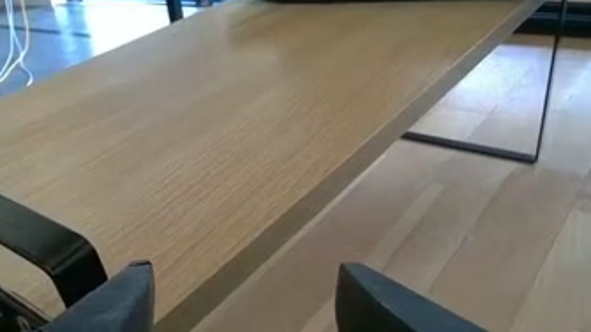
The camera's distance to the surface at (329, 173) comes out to 19.7 cm.
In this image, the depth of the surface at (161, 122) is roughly 23.8 cm.
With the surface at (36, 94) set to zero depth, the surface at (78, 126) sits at -4.5 cm.
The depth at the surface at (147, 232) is 17.0 cm.
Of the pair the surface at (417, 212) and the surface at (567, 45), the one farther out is the surface at (567, 45).
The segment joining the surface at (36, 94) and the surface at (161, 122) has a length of 9.1 cm.
